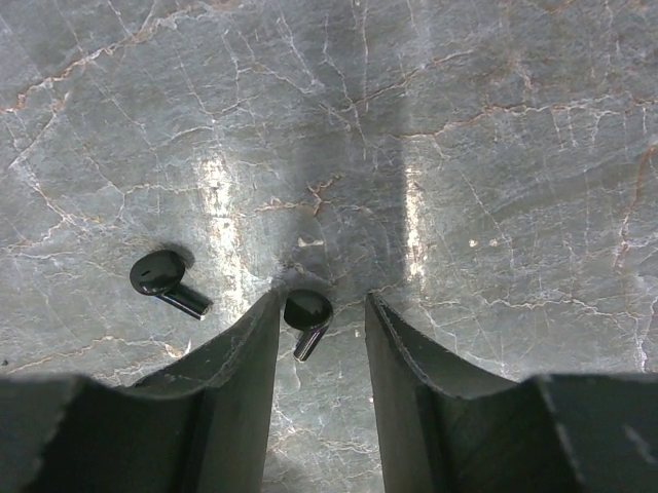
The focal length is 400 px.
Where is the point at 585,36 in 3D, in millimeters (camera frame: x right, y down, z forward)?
(77, -63, 119)

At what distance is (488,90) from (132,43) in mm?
112

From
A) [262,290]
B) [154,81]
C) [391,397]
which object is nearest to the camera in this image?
[391,397]

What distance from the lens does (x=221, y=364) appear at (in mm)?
84

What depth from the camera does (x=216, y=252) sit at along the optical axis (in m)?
0.147

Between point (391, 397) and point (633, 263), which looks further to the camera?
point (633, 263)

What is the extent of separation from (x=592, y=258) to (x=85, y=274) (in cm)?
18.8

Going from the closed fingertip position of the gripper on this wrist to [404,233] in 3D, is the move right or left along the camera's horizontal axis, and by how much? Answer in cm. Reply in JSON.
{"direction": "right", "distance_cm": 2.9}

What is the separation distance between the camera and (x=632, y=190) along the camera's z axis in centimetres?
13.4

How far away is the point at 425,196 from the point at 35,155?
13.5 centimetres

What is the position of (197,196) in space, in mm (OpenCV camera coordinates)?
(-45, -18, 140)

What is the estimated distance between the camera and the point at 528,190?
0.135 m

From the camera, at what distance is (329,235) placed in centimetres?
14.3

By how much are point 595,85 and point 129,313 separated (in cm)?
18.2

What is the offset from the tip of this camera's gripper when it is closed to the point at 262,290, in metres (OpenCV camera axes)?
(-0.022, -0.005, 0.003)

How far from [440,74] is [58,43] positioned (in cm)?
12.0

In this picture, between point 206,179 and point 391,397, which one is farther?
point 206,179

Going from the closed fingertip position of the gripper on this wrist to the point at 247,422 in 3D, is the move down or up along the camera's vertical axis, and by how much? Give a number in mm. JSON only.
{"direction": "down", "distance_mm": 17}

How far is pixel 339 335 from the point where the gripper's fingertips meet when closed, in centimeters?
1.7

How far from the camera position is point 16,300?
0.157 m

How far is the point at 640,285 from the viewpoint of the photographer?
0.146m

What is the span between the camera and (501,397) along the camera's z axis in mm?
41

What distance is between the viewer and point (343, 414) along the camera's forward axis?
171 millimetres

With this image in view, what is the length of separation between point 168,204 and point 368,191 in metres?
0.071

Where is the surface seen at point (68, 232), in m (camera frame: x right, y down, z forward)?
(-0.095, -0.005, 0.147)

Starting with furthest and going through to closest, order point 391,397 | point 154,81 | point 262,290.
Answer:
point 262,290, point 154,81, point 391,397
